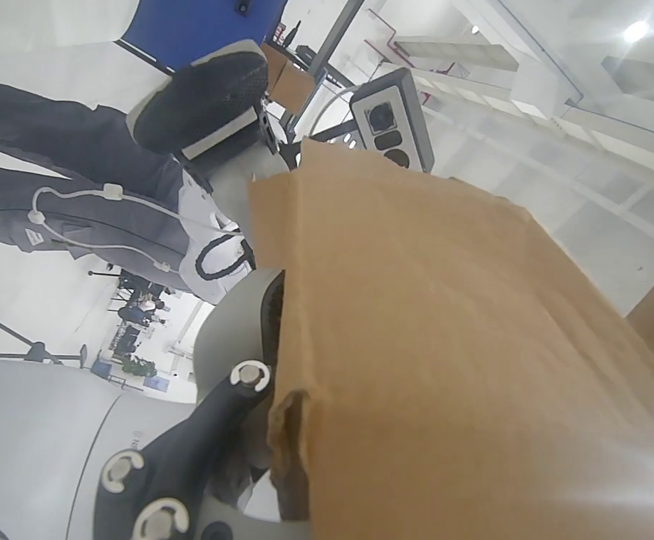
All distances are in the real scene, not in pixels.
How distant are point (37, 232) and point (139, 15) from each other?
0.610 meters

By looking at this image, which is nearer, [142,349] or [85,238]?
[85,238]

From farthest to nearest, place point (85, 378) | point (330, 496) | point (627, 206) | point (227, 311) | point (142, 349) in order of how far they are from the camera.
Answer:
point (142, 349), point (627, 206), point (85, 378), point (227, 311), point (330, 496)

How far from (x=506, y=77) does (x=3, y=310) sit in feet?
23.077

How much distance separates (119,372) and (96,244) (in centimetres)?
469.2

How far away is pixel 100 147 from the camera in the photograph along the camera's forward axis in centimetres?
89.0

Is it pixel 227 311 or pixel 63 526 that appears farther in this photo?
pixel 63 526

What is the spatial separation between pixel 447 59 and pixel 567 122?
100.38 inches

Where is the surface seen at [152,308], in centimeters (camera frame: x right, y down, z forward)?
(-280.0, 60.2, 518.6)

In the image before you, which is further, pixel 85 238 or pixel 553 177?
pixel 553 177

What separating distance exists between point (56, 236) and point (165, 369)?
4.831 m

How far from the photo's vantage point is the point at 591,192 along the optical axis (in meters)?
4.735

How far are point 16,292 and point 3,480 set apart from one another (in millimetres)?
2405

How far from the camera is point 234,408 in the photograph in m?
0.074

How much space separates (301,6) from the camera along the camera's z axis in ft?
13.892

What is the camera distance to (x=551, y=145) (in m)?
5.418

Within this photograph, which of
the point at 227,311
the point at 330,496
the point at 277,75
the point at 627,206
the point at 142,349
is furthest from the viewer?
the point at 142,349

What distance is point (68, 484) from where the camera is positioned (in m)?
0.281

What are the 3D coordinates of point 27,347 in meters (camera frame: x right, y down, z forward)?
(-2.173, 0.544, 2.172)

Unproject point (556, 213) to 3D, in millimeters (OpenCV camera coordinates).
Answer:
(3218, -784, 5125)

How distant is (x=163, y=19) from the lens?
527 millimetres

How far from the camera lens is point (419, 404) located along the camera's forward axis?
6.3 cm

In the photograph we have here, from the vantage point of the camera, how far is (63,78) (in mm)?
1512
